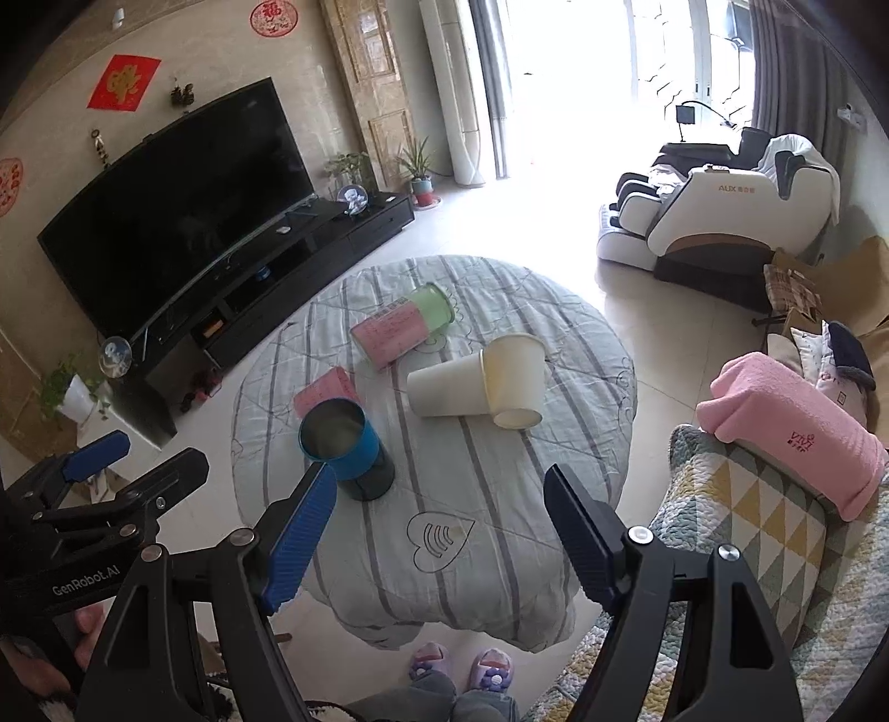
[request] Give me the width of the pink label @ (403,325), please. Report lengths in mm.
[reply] Looks like 86 mm.
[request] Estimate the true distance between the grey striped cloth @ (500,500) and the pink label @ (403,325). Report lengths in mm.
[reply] I'd say 239 mm.
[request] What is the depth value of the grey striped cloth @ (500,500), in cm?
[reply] Looks like 32.3 cm.
